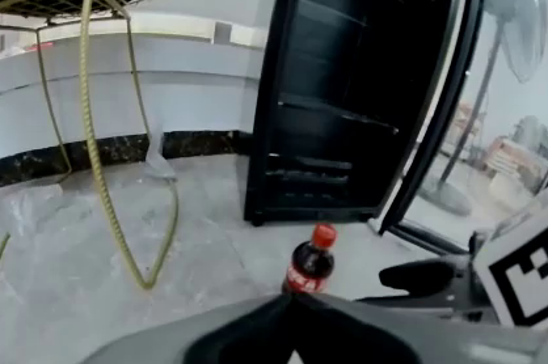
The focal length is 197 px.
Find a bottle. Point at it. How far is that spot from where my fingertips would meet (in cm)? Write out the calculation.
Where the fingertips would meet: pixel (300, 286), depth ≈ 11.0 cm
Bottle: pixel (311, 264), depth ≈ 25.1 cm
Forward = object depth − fingertip depth = 25.1 − 11.0 = 14.1 cm
Right of the fingertips ≈ 2.4 cm
Down from the fingertips ≈ 3.6 cm
Straight-line distance = √(forward² + right² + down²) = √(14.1² + 2.4² + 3.6²) = 14.7 cm
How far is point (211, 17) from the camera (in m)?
0.623
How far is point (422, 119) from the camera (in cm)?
39.4
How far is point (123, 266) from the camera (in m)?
0.296
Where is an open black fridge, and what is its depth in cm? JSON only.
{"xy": [363, 60], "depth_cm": 53.9}
